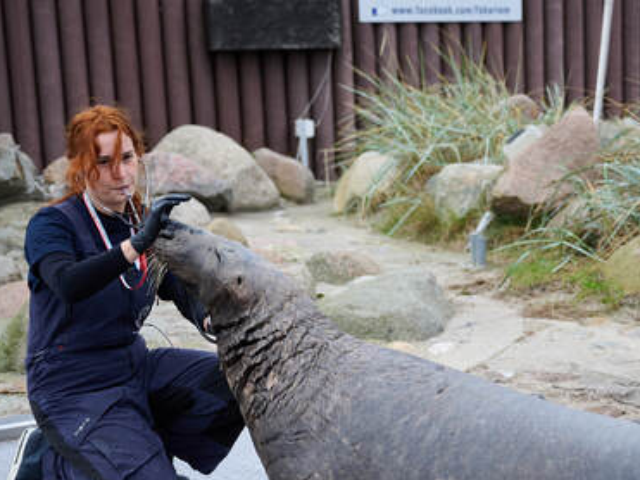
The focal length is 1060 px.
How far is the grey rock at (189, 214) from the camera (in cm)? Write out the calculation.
Edge pixels: (170, 214), (211, 214)
True size ≈ 29.9 cm
Apparent size = 211 - 170 = 41 px
Depth = focal length · true size / apparent size = 1060 · 29.9 / 41 = 773.0 cm
